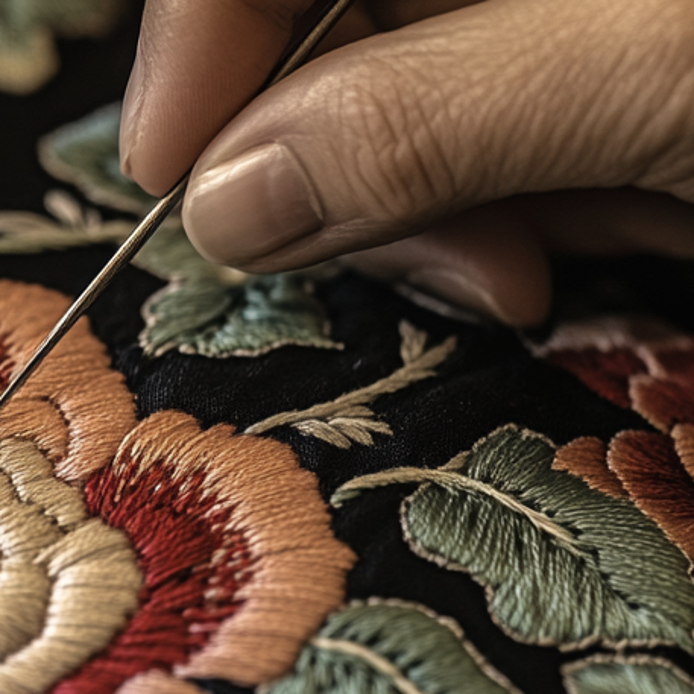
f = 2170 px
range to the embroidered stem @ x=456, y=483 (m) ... 0.19
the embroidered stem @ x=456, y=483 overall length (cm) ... 2
